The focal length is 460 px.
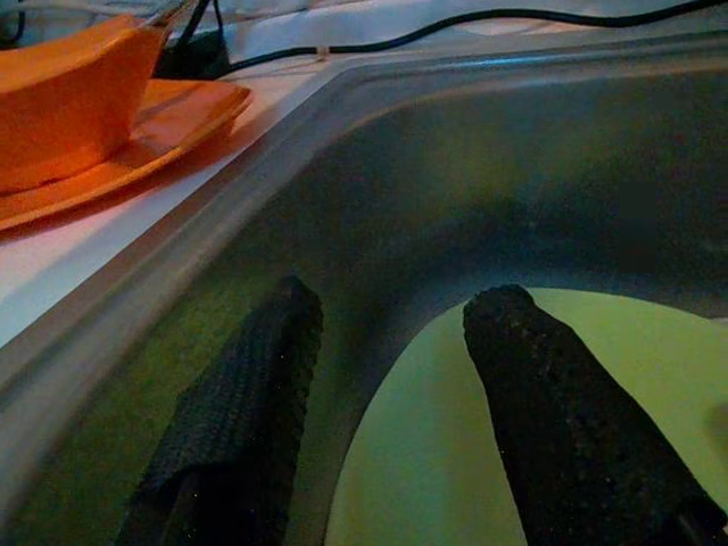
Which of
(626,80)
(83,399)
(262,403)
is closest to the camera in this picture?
(262,403)

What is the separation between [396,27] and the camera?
1.160 ft

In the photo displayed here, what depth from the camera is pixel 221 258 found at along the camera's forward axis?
165 mm

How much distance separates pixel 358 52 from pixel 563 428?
14.29 inches

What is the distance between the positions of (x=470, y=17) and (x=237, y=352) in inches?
13.56

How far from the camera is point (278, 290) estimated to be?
0.092 metres

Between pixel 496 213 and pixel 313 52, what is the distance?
0.202 meters

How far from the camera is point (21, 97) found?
184mm

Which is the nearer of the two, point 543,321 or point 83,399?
point 543,321

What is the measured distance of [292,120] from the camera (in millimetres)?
267

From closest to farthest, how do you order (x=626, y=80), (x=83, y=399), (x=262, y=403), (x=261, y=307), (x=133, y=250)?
(x=262, y=403) → (x=261, y=307) → (x=83, y=399) → (x=133, y=250) → (x=626, y=80)

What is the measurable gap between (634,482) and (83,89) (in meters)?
0.230

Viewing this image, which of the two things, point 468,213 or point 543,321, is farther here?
point 468,213

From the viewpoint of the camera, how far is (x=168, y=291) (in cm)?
14.4

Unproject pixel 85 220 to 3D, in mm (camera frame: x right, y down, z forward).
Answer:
(-117, -22, 197)

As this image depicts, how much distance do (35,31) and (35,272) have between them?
451 millimetres

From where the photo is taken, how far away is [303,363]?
3.18 inches

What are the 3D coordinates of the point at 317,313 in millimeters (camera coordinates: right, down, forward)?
(-8, 9, 97)

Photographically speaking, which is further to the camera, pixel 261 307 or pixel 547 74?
pixel 547 74

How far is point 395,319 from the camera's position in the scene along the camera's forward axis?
0.279 meters

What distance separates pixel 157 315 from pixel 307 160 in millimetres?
117

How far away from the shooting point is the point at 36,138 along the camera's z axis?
202 mm

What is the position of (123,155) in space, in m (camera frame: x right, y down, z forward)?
(-0.119, -0.059, 0.233)
